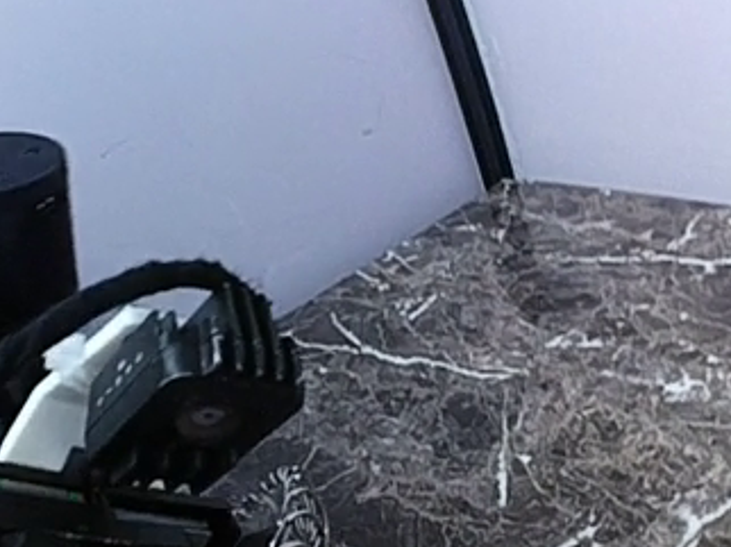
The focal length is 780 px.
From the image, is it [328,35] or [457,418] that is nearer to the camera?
[457,418]

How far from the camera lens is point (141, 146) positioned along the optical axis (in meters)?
0.703

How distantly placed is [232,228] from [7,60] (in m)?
0.277

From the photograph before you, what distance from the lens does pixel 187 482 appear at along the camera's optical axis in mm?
184

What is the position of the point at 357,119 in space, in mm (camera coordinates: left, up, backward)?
(7, 168, -841)

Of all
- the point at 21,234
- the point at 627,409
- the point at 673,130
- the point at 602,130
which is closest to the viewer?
the point at 21,234

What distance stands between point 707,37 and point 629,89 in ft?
0.374

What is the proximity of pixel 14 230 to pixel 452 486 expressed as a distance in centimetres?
32.5

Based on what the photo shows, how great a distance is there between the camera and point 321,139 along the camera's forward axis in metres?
0.818

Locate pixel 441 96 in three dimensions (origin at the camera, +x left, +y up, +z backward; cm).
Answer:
(-9.2, 20.8, -90.6)

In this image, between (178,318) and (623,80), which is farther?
(623,80)

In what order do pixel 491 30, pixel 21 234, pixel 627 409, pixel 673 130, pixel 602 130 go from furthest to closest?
pixel 491 30
pixel 602 130
pixel 673 130
pixel 627 409
pixel 21 234

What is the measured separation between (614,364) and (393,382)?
0.548ft

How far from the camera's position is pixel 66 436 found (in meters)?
0.199

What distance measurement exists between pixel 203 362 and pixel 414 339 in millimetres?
493

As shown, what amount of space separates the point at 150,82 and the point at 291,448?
1.215 ft

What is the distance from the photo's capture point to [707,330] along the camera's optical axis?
51.7 centimetres

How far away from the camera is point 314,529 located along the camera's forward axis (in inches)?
18.30

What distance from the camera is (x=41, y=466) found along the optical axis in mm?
199

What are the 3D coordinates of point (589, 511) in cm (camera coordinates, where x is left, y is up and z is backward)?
(-12.6, -13.1, -40.9)

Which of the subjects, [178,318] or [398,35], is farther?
[398,35]

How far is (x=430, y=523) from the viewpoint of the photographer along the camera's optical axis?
1.450 feet

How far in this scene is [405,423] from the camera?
0.539 m
